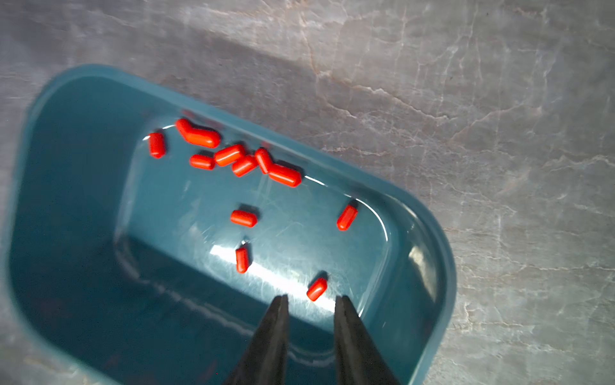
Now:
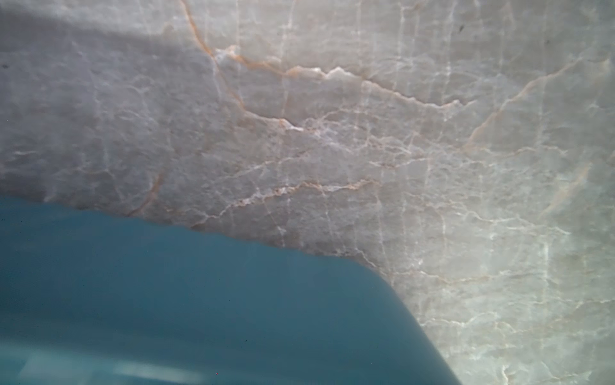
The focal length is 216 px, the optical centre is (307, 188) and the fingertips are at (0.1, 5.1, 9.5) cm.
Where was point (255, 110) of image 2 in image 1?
[333, 103]
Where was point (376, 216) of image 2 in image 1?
[390, 174]
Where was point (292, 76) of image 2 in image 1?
[355, 89]
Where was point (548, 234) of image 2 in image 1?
[501, 209]
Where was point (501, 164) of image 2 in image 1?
[470, 157]
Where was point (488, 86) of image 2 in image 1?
[465, 111]
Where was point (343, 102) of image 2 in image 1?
[380, 107]
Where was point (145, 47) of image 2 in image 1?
[286, 65]
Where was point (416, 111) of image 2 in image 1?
[421, 118]
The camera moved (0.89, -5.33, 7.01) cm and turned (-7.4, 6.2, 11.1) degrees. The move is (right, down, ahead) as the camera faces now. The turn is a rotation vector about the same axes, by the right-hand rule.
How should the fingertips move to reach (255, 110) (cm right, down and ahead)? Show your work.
Match in image 1: (333, 103)
Lens distortion: small, but non-square pixels can throw off triangulation
Depth ≈ 8.8 cm
Right of the camera ≈ -2.1 cm
Down from the camera ≈ -2.9 cm
From the fingertips = (right, down, depth) - fingertips = (-2.1, -2.9, 8.8) - (0.1, 5.1, 9.5) = (-2.2, -8.0, -0.7) cm
Between the fingers? no
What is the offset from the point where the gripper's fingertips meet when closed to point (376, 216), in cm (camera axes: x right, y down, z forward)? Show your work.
Match in image 1: (390, 174)
Lens distortion: small
With the camera's turn undone = (390, 174) rotated by (7.4, -6.2, -11.1) degrees = (359, 133)
Shift in y = 133 - 216 = -83 px
Pixels from centre = 133 - 188 = -55 px
Depth = (focal length * move down - pixels from centre * move ahead) / shift = (216 * (-5.33) - (-55) * 7.01) / (-83) = (-1151.28 - (-385.55)) / (-83) = -765.73 / (-83) = 9.2 cm
Right of the camera = (x - centre x) * depth / focal length = (376 - 307) * 9.2 / 216 = 2.9 cm
Down from the camera = (y - centre y) * depth / focal length = (216 - 188) * 9.2 / 216 = 1.2 cm
From the fingertips = (right, down, depth) - fingertips = (2.9, 1.2, 9.2) - (0.1, 5.1, 9.5) = (2.8, -3.9, -0.3) cm
Between the fingers? no
